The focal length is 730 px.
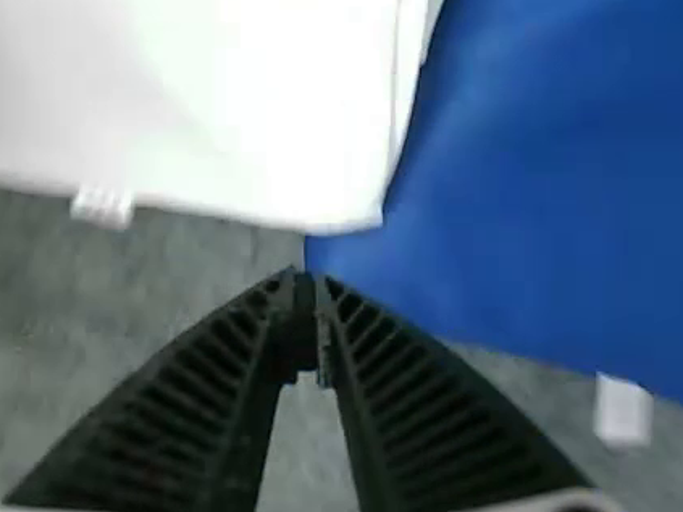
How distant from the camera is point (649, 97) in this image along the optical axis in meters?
0.17

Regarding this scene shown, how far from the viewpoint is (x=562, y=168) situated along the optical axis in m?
0.17

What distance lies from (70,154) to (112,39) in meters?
0.03

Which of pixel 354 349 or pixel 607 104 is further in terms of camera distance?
pixel 607 104

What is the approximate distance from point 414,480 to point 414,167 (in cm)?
9.7

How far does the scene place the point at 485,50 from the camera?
0.16 meters

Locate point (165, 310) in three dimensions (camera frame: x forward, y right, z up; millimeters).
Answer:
(215, -51, -16)

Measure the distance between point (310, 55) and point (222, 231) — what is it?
5.8cm

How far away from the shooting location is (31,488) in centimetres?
8.6

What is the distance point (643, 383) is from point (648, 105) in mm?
79

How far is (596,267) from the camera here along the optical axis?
0.609 feet

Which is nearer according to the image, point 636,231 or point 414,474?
point 414,474

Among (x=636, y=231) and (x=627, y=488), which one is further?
(x=627, y=488)

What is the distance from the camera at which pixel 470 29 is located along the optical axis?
6.38 inches

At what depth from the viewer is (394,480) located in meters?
0.09

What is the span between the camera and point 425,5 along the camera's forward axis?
16.1 cm

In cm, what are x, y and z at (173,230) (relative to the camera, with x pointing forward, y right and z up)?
(20.4, -4.6, 0.7)

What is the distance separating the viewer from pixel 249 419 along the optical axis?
10.5 cm

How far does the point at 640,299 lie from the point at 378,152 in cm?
7.9

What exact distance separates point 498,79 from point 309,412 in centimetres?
12.1

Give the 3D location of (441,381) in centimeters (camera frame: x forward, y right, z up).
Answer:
(10.4, 1.4, -1.8)

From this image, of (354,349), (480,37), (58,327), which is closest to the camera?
(354,349)

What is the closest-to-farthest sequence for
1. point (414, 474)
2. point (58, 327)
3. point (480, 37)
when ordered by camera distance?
point (414, 474)
point (480, 37)
point (58, 327)
